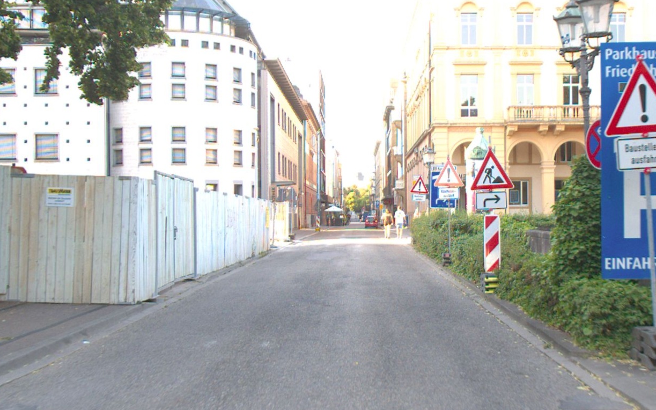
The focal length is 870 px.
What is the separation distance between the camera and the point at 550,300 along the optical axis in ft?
39.0

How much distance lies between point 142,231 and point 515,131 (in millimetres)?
47341

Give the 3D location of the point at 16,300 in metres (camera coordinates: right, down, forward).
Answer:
(-5.08, 1.48, 14.39)

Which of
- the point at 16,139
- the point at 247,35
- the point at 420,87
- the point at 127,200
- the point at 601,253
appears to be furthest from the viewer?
the point at 420,87

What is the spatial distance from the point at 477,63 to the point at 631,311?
51496mm

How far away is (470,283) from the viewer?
724 inches

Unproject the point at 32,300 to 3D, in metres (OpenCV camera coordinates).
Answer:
(-4.82, 1.49, 14.39)

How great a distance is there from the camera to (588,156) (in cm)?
1089

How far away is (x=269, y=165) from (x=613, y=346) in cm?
5112

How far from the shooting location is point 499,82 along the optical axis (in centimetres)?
5913

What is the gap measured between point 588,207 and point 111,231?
777 cm

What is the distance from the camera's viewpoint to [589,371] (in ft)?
27.5

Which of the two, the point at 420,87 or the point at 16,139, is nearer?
the point at 16,139

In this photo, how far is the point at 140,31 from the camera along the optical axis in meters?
16.8

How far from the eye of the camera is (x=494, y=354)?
9.44m

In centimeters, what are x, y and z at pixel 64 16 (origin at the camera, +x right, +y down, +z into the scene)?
(-510, -347, 1710)

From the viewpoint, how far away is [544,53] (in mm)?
59081

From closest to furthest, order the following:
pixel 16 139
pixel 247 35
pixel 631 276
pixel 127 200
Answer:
pixel 631 276 → pixel 127 200 → pixel 16 139 → pixel 247 35

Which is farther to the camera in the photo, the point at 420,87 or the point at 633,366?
the point at 420,87

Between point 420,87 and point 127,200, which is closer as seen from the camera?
point 127,200

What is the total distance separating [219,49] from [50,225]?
39249 mm

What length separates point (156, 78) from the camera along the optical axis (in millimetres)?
51262

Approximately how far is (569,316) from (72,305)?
773cm
